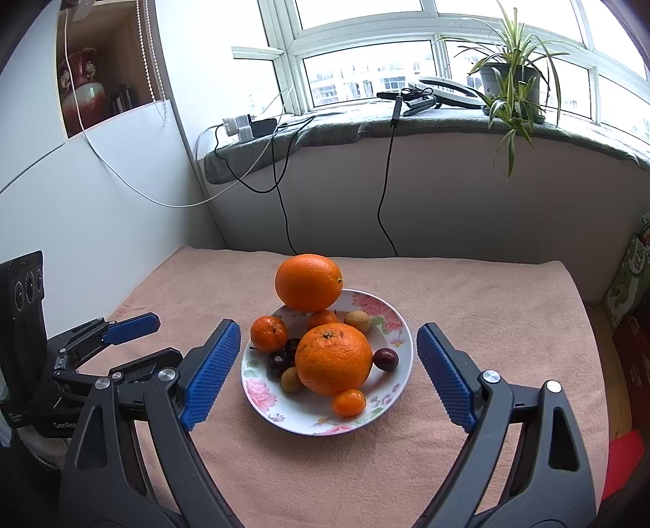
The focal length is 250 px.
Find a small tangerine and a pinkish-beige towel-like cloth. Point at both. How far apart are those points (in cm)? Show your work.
Small tangerine: at (322, 317), depth ≈ 26.9 cm
Pinkish-beige towel-like cloth: at (488, 309), depth ≈ 25.9 cm
Gap in the image plane ≈ 20.5 cm
Depth gap = 26.9 − 25.9 = 1.0 cm
Straight-line distance = √(gap in the image plane² + depth gap²) = √(20.5² + 1.0²) = 20.5 cm
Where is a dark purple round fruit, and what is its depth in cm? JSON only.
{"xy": [386, 358], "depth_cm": 20.8}
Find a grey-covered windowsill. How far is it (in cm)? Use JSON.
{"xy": [366, 122], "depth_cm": 40.4}
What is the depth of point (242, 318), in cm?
34.4
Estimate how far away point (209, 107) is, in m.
0.592
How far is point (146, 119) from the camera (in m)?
0.424
